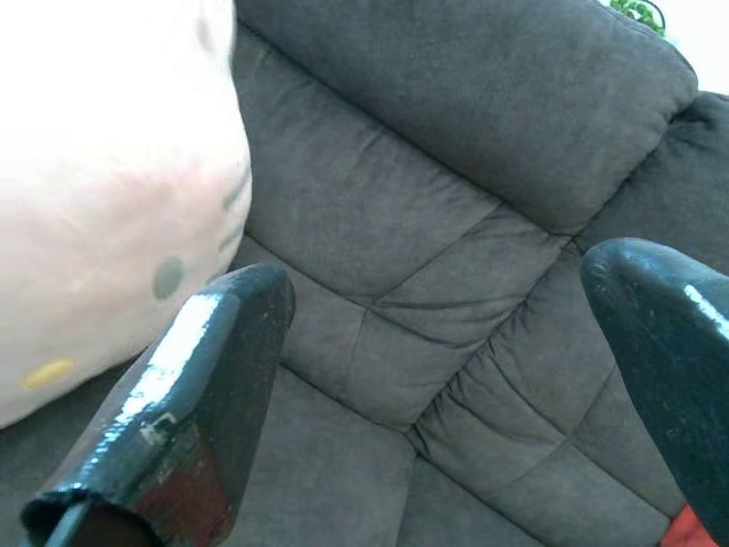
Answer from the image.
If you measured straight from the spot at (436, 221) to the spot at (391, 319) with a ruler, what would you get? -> 12.7 cm.
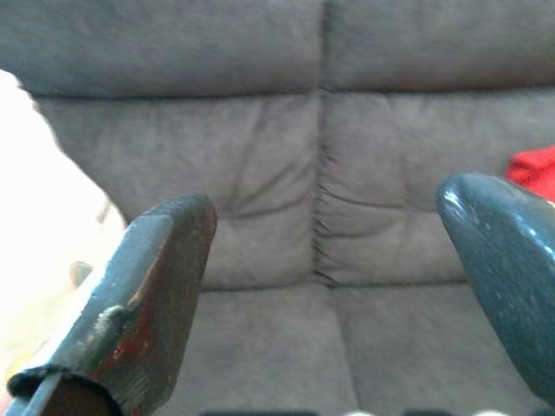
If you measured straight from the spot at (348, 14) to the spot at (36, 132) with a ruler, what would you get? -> 43.1 cm.
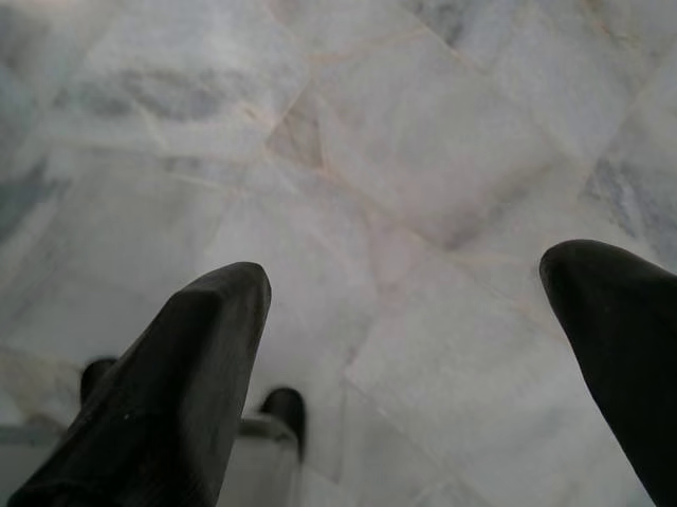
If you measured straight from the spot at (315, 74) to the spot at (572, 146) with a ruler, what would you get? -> 43.1 cm.
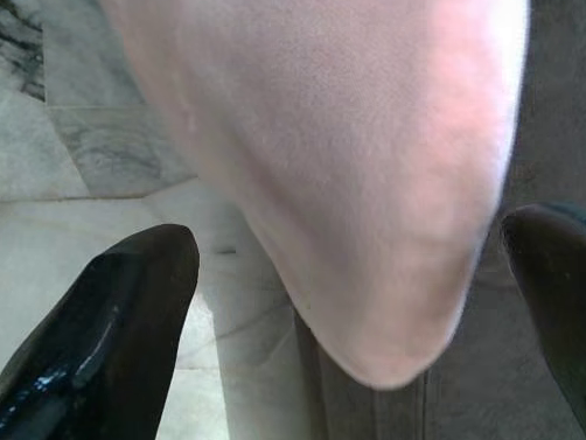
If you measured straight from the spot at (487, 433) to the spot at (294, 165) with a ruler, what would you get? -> 28.6 cm.
